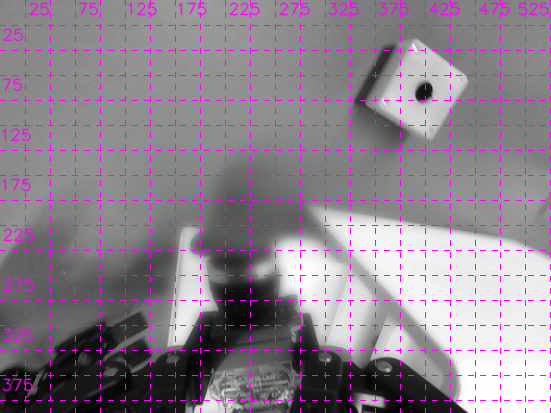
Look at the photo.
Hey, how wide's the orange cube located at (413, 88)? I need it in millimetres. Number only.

102

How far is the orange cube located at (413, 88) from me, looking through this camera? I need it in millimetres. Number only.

340

